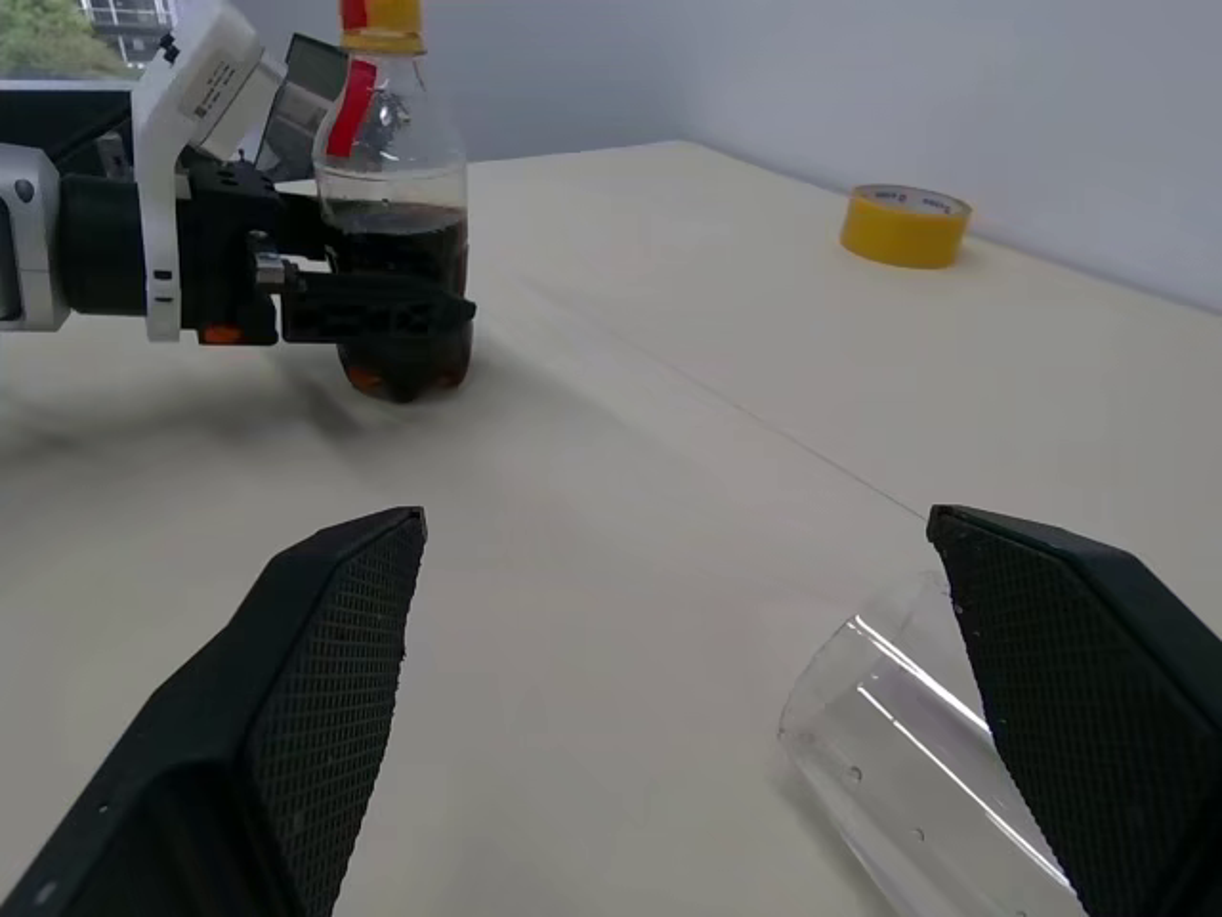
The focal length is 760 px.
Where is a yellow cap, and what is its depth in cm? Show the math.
Location: (384, 27)
Endpoints: (344, 26), (421, 26)
Size in pixels = 421 − 344 = 77 px
Actual size ≈ 2.8 cm
Depth = focal length × actual size ÷ size in pixels = 760 × 2.8 ÷ 77 = 27.6 cm
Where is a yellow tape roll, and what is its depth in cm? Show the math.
Location: (905, 228)
Endpoints: (849, 213), (960, 240)
Size in pixels = √((960 − 849)² + (240 − 213)²) = 114 px
Actual size ≈ 8.2 cm
Depth = focal length × actual size ÷ size in pixels = 760 × 8.2 ÷ 114 = 54.7 cm
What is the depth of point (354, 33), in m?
0.259
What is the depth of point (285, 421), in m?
0.296
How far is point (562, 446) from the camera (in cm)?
30.1
